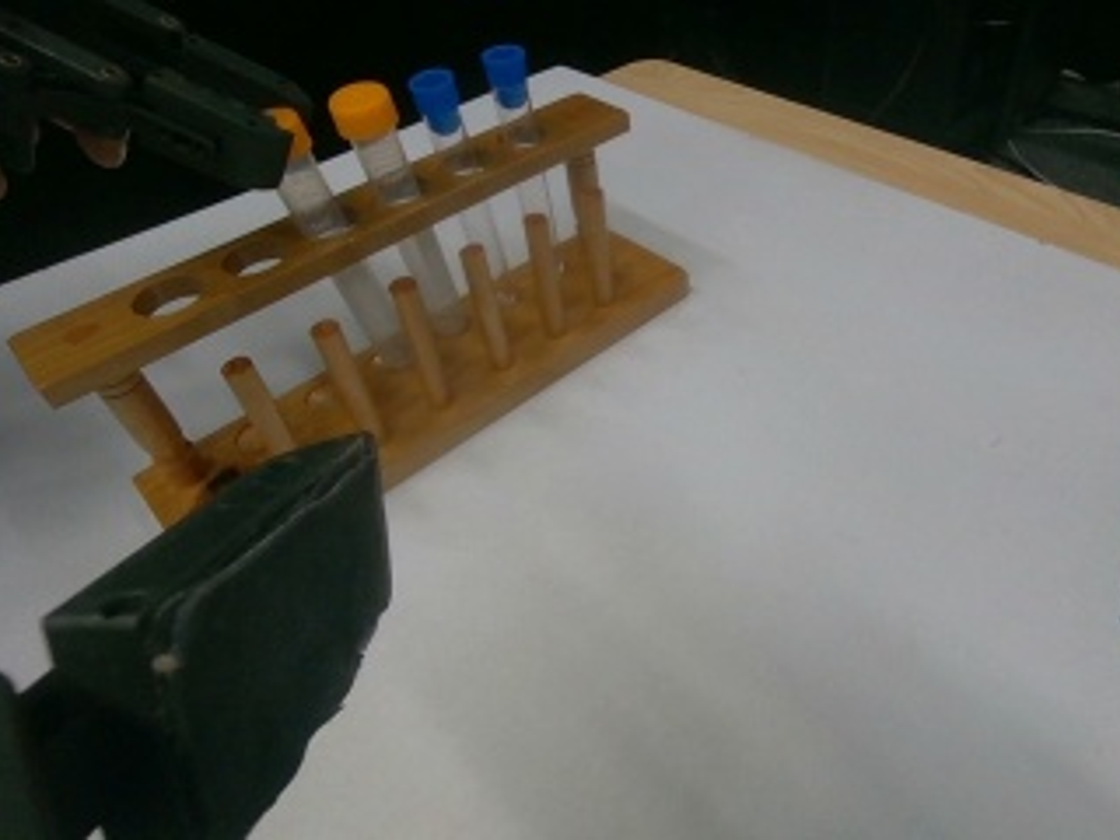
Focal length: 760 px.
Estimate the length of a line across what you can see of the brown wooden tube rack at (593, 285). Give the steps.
True span ≈ 19.7 cm
Opposite edges: (135, 438), (613, 232)
Apparent span = √((613 - 135)² + (438 - 232)²) = 520 px
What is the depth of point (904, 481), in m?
0.290
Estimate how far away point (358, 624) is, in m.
0.078
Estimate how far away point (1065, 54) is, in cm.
186.1
